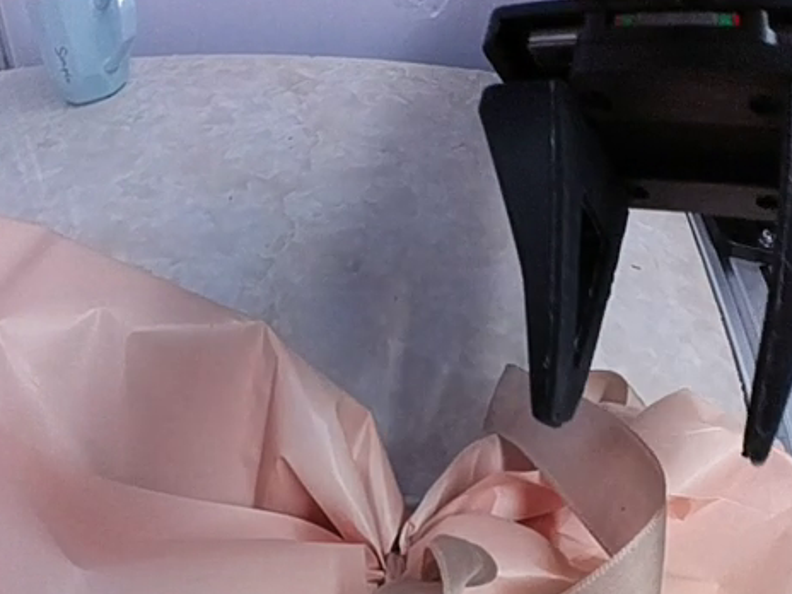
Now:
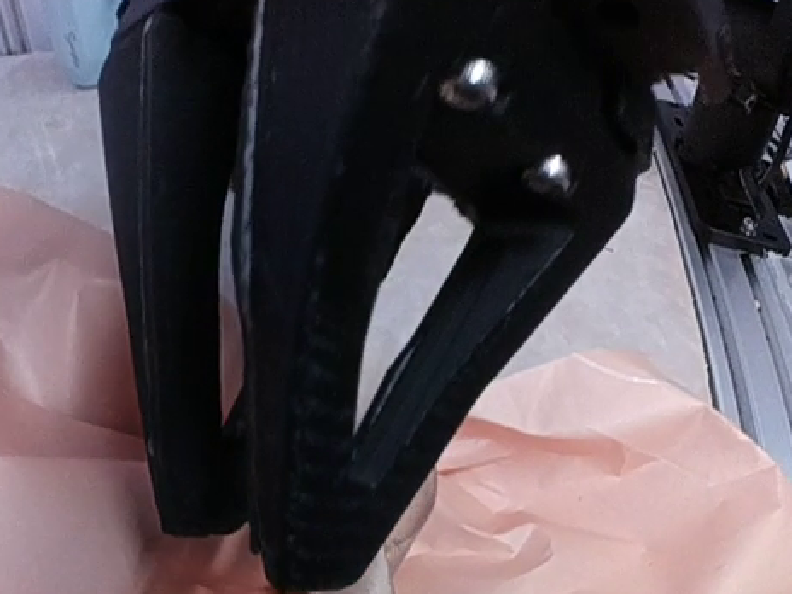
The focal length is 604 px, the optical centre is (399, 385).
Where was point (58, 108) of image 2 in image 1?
[50, 126]
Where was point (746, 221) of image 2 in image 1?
[765, 233]
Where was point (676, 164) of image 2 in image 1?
hidden
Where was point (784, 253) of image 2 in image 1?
out of view
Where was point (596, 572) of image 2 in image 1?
out of view
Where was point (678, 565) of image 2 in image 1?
out of view
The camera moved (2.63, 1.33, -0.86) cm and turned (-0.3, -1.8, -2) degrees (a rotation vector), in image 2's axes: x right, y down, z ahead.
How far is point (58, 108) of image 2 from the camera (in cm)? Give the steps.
Match in image 1: (50, 126)
Lens distortion: too large to triangulate
Estimated depth: about 42.0 cm
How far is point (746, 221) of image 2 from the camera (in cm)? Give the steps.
Match in image 1: (765, 233)
Lens distortion: too large to triangulate
Estimated depth: about 32.7 cm
